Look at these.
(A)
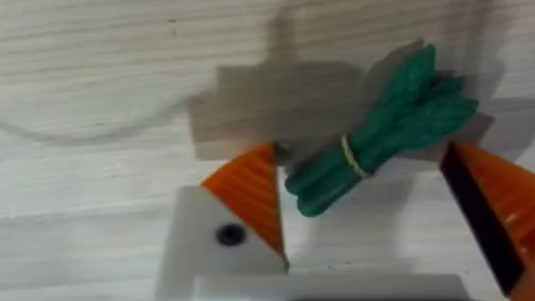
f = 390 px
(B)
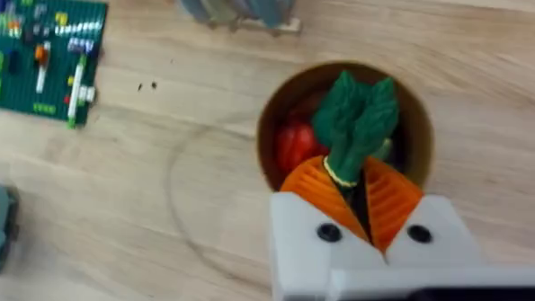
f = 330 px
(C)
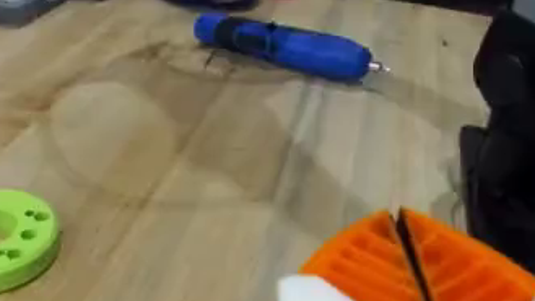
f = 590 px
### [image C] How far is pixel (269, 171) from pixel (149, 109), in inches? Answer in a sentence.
distance from pixel (269, 171) to pixel (149, 109) is roughly 5.6 in

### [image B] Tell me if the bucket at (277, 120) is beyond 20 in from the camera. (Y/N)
N.

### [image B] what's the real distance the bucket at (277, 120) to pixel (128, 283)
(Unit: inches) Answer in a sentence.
The segment joining the bucket at (277, 120) and pixel (128, 283) has a length of 10.7 in.

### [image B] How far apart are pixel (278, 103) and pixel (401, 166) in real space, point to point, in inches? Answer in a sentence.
The straight-line distance between pixel (278, 103) and pixel (401, 166) is 5.1 in.

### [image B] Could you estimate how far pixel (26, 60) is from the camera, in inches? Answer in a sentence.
The distance from the camera to pixel (26, 60) comes out to 16.6 in.

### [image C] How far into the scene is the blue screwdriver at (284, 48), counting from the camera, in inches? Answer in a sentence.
From where the picture was taken, the blue screwdriver at (284, 48) is about 25.9 in away.

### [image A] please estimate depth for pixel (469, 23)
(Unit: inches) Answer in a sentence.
The camera sees pixel (469, 23) at a depth of 5.8 in.

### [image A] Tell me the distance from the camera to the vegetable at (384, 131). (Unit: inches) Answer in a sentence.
The distance between the lens and the vegetable at (384, 131) is 6.4 in.

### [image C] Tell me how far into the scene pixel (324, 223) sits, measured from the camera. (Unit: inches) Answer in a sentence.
The range from the camera to pixel (324, 223) is 17.7 in.

